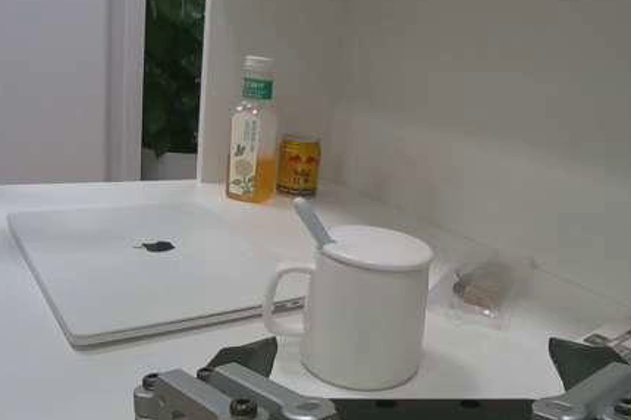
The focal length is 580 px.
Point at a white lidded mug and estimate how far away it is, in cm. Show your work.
Position in the image: (361, 312)
Edge pixels: (326, 382), (375, 226)
Size in pixels = √((375 - 326)² + (382 - 226)²) = 164 px
Physical size ≈ 12.0 cm
Depth = focal length × physical size / size in pixels = 580 × 12.0 / 164 = 42.4 cm
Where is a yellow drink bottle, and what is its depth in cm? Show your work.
Position in the image: (254, 131)
Edge pixels: (250, 202), (258, 57)
Size in pixels = √((258 - 250)² + (202 - 57)²) = 145 px
Physical size ≈ 20.3 cm
Depth = focal length × physical size / size in pixels = 580 × 20.3 / 145 = 81.2 cm
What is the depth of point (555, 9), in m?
0.67
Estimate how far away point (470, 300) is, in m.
0.56
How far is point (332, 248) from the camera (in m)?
0.40
